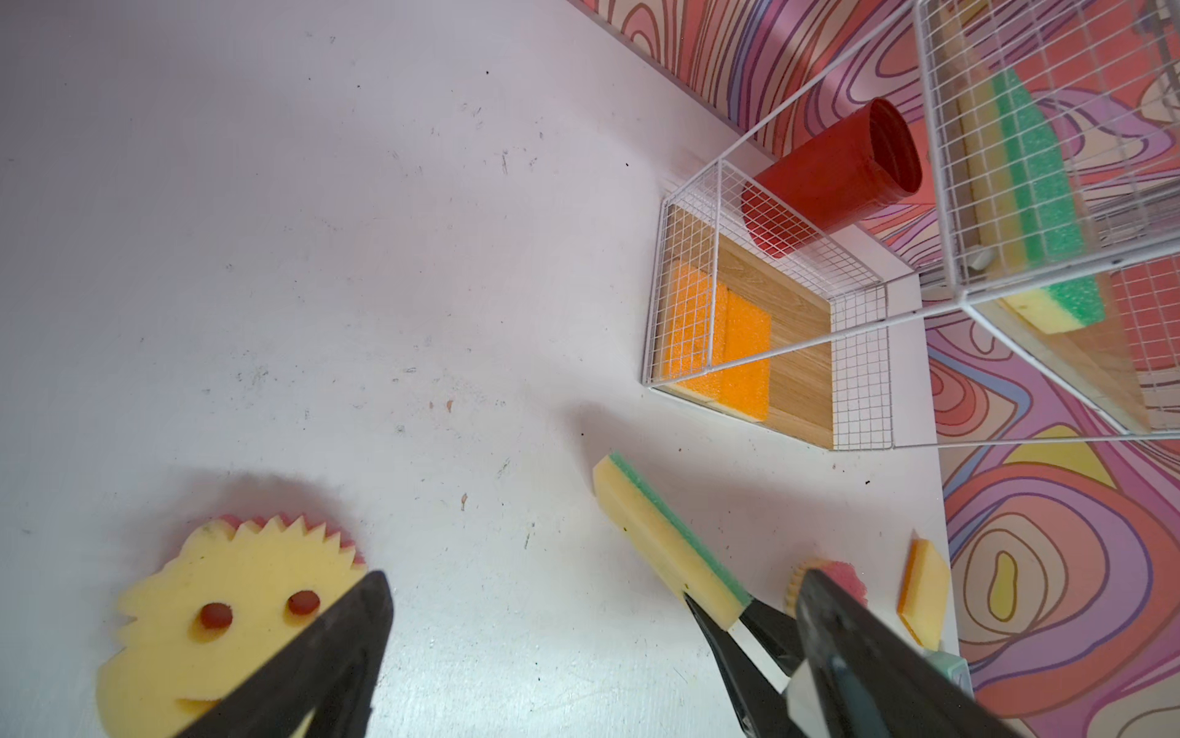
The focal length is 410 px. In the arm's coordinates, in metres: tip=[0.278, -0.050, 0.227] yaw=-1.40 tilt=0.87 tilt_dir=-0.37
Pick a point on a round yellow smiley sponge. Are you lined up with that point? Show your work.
Round yellow smiley sponge: pixel (182, 662)
Going straight down, the gripper lands at: (416, 518)
Gap right in the image ≈ -0.099 m
Gap up in the image ≈ -0.048 m
Image right, in the arm's axes = (cos(yaw), sin(yaw)) = (cos(-1.40), sin(-1.40)) = (0.170, -0.985)
Image up, in the arm's axes = (-sin(yaw), cos(yaw)) = (0.985, 0.170)
Move = gap right × image right + gap up × image up = -0.099 × (0.170, -0.985) + (-0.048) × (0.985, 0.170) = (-0.064, 0.089) m
New position = tip + move = (0.278, -0.050) + (-0.064, 0.089) = (0.214, 0.039) m
Distance to move = √((-0.064)² + 0.089²) = 0.110 m
Lined up (within 0.02 m)? 0.110 ≥ 0.02, so no
